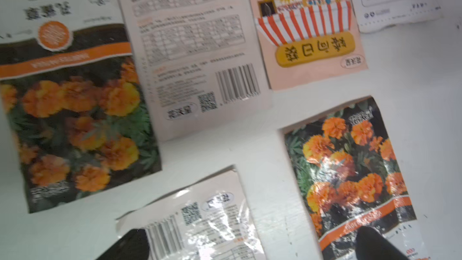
[request] To get the tool pointing straight at the marigold packet at pixel (49, 30), which way do I go and by how much? Roughly is fine.
[reply] Approximately 17 centimetres to the left and 6 centimetres up.
[request] if the hand moves 20 centimetres straight ahead, does it still fall short of the marigold packet at pixel (49, 30)
[reply] no
